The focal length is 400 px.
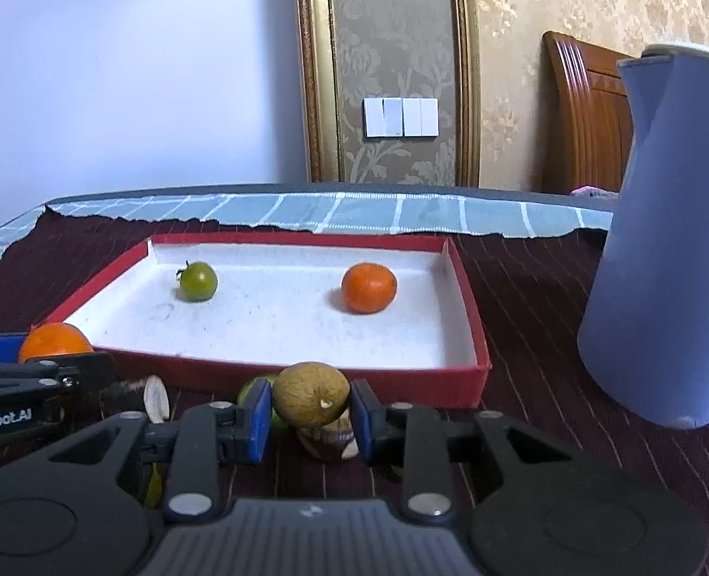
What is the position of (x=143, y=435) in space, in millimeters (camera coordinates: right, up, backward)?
(-46, -33, -78)

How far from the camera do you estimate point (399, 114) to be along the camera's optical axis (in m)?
0.867

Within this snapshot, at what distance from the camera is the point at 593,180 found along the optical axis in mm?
906

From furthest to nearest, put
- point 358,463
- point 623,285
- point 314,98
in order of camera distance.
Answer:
point 314,98, point 623,285, point 358,463

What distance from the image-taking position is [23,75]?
28.88 inches

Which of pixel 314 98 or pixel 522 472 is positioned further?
pixel 314 98

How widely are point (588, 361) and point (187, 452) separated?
28.3 cm

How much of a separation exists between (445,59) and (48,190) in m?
1.118

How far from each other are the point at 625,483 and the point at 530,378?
21.3 cm

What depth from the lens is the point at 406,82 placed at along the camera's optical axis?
2.764 feet

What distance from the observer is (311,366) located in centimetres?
14.0

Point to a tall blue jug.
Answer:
[673,248]

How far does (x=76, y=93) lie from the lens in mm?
805

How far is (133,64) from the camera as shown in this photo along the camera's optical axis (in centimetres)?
80.4

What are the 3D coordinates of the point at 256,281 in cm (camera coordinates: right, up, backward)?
(-9.2, 0.6, -37.7)

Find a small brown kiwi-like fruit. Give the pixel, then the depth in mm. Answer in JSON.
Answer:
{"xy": [309, 393], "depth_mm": 131}

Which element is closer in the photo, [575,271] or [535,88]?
[575,271]

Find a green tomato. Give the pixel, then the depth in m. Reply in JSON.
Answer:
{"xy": [198, 281], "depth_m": 0.336}

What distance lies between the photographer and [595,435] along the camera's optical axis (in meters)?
0.205

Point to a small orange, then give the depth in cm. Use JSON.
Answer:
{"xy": [369, 287], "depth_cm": 31.3}

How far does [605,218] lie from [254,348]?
0.527 m
